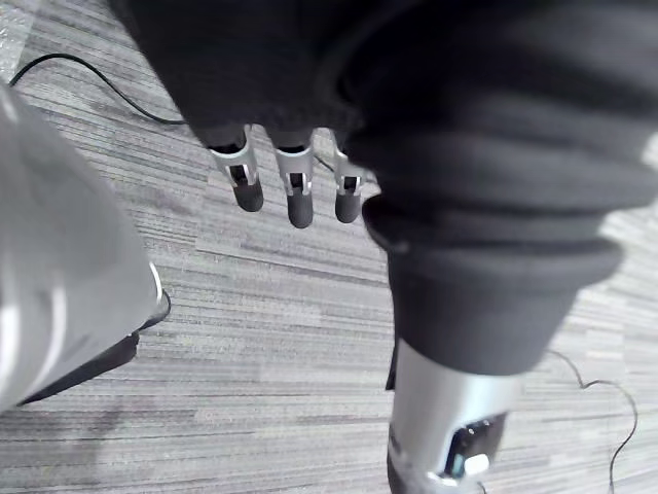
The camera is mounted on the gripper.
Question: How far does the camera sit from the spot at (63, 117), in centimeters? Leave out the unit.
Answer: 44.5

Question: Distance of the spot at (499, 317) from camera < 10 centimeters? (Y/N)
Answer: Y.

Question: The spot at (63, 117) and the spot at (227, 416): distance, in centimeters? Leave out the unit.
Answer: 51.3

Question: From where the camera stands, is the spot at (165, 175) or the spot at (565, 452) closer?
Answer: spot at (165, 175)

